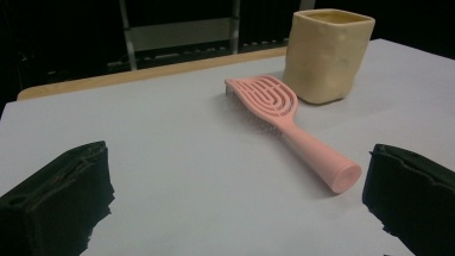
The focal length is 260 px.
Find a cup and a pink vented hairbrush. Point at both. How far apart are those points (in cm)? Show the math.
Cup: pixel (330, 32), depth ≈ 30.7 cm
Pink vented hairbrush: pixel (269, 98), depth ≈ 32.3 cm
Difference across the image ≈ 10.4 cm
Depth difference = 32.3 − 30.7 = 1.6 cm
Total distance = √(difference across the image² + depth difference²) = √(10.4² + 1.6²) = 10.5 cm
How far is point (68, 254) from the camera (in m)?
0.067
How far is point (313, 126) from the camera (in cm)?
33.0
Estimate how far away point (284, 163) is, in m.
0.274
